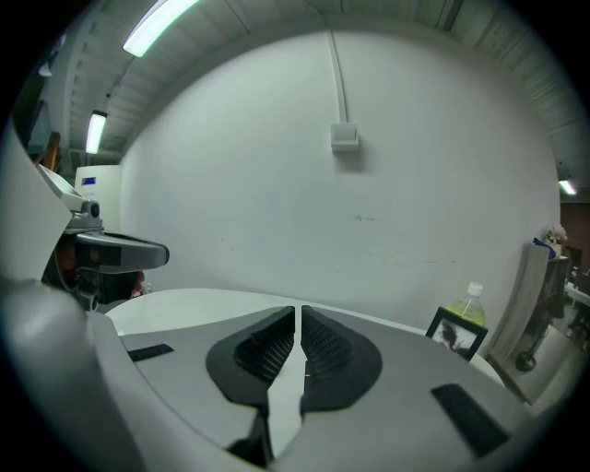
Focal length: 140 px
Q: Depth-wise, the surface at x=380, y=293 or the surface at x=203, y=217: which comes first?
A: the surface at x=380, y=293
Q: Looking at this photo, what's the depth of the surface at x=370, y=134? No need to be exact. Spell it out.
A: fifteen inches
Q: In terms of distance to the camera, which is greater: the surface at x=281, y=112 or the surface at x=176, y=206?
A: the surface at x=176, y=206
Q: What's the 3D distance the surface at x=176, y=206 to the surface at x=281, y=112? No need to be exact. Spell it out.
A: thirty-one inches
